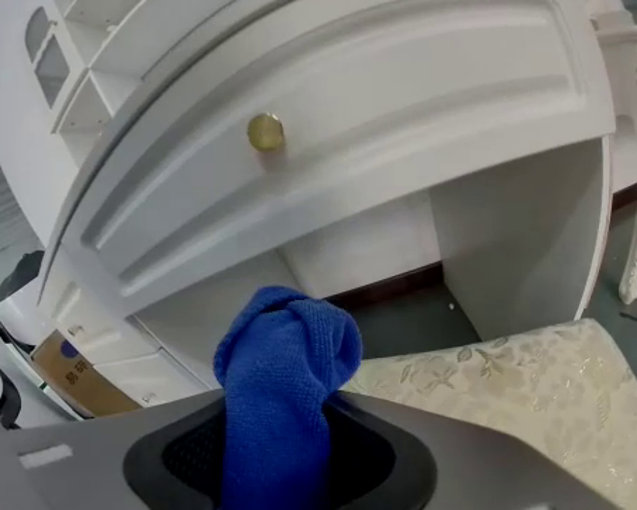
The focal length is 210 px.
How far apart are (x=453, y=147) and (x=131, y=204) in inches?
9.34

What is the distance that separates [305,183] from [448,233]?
655mm

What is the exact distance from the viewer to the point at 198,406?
0.060 meters

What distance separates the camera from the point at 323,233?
75.6 centimetres

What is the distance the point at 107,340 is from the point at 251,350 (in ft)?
1.252

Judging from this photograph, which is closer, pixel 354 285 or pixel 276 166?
pixel 276 166

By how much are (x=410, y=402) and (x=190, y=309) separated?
0.342 metres

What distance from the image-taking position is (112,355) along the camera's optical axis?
26.4 cm

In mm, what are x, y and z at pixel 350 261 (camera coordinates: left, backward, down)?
(-119, -803, 23)

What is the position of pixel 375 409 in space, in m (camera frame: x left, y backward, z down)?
(-0.024, -0.069, 0.058)

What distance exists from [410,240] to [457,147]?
686mm

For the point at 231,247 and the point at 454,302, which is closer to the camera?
the point at 231,247

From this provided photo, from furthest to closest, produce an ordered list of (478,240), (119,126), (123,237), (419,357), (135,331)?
(478,240), (135,331), (419,357), (123,237), (119,126)

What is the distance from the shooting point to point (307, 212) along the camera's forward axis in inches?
5.42

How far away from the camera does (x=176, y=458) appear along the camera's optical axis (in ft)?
0.120

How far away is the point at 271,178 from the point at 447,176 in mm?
109

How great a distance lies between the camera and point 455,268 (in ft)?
2.154

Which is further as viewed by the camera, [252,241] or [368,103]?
[252,241]

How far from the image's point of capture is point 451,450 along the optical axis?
4.2 centimetres

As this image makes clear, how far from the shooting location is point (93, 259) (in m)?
0.165

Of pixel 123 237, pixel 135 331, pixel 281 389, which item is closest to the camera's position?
pixel 281 389

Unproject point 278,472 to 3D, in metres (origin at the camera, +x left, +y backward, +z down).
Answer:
(0.012, -0.054, 0.081)

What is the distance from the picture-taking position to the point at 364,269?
0.815 m
